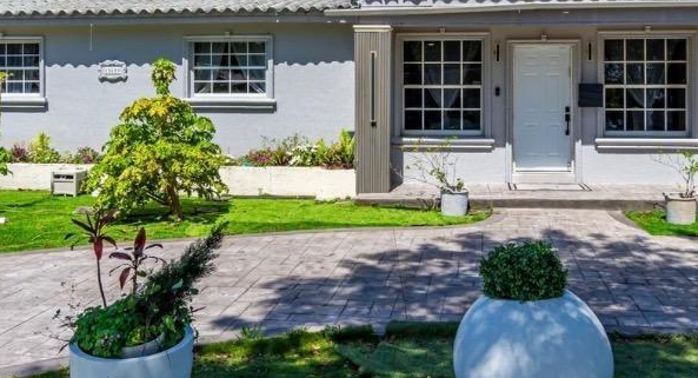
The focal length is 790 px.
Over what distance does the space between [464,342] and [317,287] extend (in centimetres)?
358

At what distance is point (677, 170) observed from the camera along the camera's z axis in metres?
12.9

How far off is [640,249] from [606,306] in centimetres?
270

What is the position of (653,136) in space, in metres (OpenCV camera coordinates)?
(5.02, -0.86, 13.15)

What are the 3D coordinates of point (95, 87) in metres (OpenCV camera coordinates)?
(-4.69, -1.87, 14.72)

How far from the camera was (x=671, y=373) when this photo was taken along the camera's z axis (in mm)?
4748

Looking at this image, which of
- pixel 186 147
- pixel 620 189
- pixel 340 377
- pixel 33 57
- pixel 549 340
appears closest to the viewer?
pixel 549 340

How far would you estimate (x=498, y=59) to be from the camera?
13.4 metres

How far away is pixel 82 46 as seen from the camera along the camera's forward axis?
14.8 m

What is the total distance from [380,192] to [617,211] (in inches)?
138

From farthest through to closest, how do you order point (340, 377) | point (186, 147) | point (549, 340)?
point (186, 147) → point (340, 377) → point (549, 340)

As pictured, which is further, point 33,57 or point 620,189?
point 33,57

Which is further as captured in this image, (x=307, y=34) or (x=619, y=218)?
(x=307, y=34)

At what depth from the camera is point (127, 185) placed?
10.0 meters

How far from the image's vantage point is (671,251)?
8718mm

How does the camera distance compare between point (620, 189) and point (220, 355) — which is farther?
point (620, 189)

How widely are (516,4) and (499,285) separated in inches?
353

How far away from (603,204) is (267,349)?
7618mm

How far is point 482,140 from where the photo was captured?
13.3m

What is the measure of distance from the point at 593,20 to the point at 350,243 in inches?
213

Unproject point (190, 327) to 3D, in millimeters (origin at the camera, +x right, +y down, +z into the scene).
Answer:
(-832, 729, 4105)

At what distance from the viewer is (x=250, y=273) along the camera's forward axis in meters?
7.71

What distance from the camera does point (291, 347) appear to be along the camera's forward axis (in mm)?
5349
